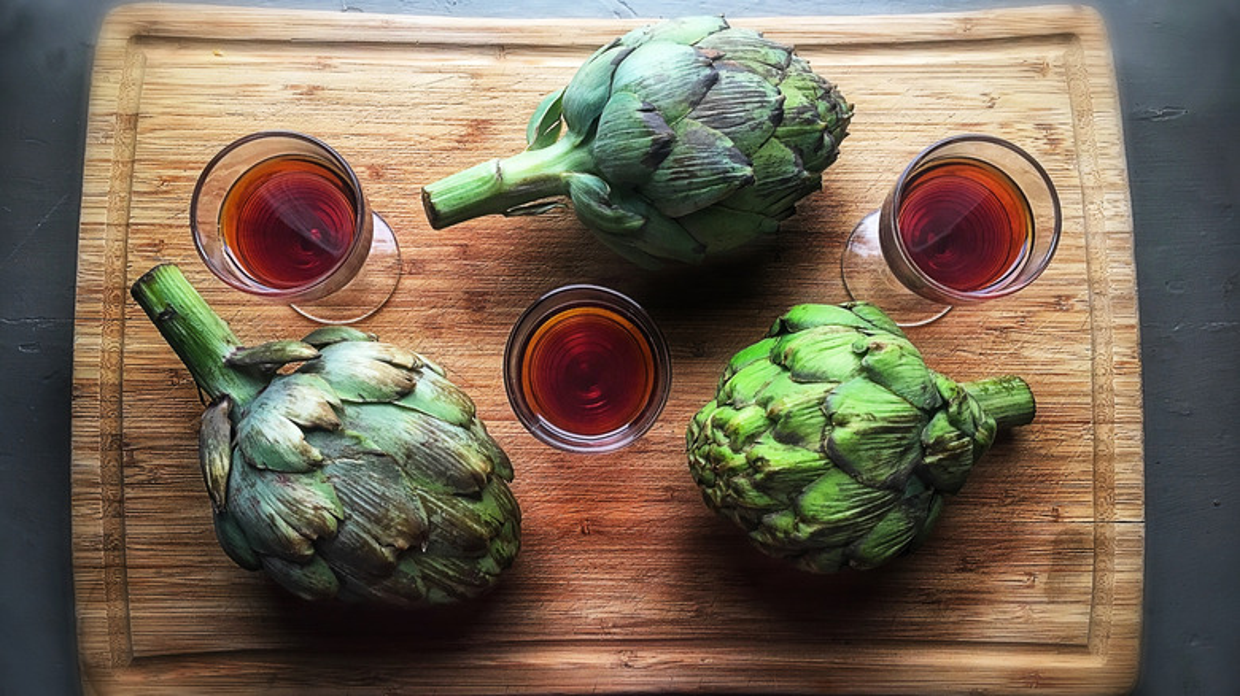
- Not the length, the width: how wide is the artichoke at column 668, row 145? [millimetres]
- around 90 millimetres
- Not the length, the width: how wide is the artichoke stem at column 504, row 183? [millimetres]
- around 20 millimetres
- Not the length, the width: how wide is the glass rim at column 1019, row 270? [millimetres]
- around 64 millimetres
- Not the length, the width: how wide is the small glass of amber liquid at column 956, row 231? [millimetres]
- around 64 millimetres
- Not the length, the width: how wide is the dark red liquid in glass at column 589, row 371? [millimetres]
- around 51 millimetres
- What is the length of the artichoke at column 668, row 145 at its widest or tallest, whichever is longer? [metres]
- around 0.16 metres
